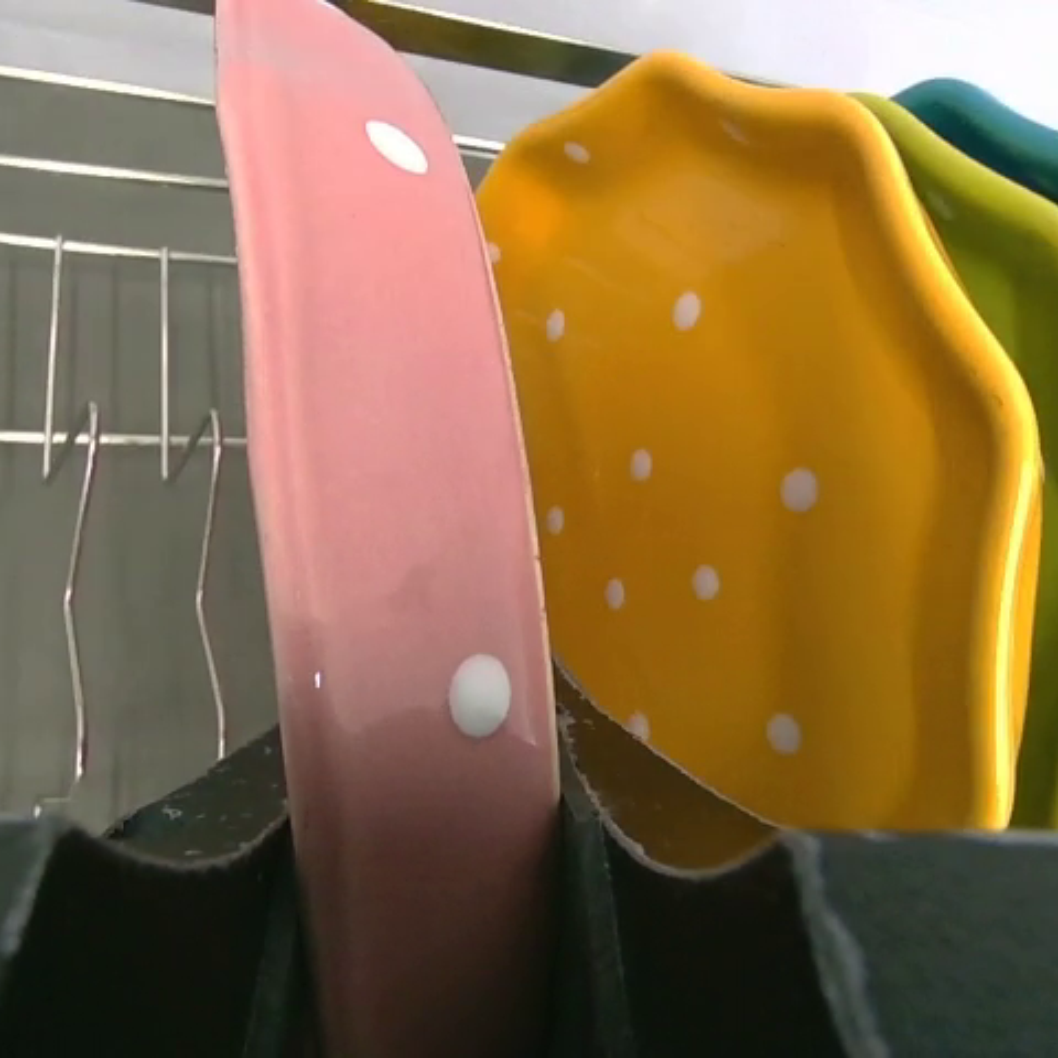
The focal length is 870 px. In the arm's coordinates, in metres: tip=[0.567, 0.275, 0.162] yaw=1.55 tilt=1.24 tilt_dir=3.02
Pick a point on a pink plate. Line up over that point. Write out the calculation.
Pink plate: pixel (391, 483)
Going straight down, the gripper lands at: (334, 736)
Gap right in the picture ≈ -0.027 m (measured parallel to the ground, though from here the point appears right of the landing spot)
Gap up in the picture ≈ -0.001 m
Picture right, in the arm's axes = (cos(yaw), sin(yaw)) = (cos(1.55), sin(1.55)) = (0.021, 1.000)
Picture up, in the arm's axes = (-sin(yaw), cos(yaw)) = (-1.000, 0.021)
Move = gap right × picture right + gap up × picture up = -0.027 × (0.021, 1.000) + (-0.001) × (-1.000, 0.021) = (0.000, -0.027) m
Target = tip + move = (0.567, 0.275) + (0.000, -0.027) = (0.567, 0.248) m
Length of the move = √(0.000² + (-0.027)²) = 0.027 m
Lined up before the move (within 0.02 m)? 0.027 ≥ 0.02, so no
